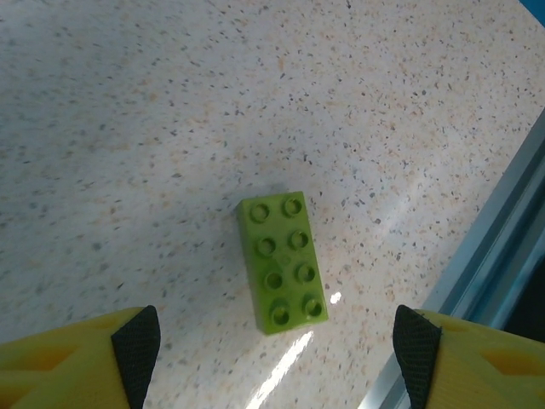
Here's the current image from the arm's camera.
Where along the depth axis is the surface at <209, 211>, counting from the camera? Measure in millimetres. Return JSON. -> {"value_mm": 171}
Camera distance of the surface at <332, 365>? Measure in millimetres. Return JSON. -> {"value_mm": 172}
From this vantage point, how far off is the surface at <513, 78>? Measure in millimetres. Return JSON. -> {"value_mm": 245}
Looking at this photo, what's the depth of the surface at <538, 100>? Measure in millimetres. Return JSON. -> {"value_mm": 248}
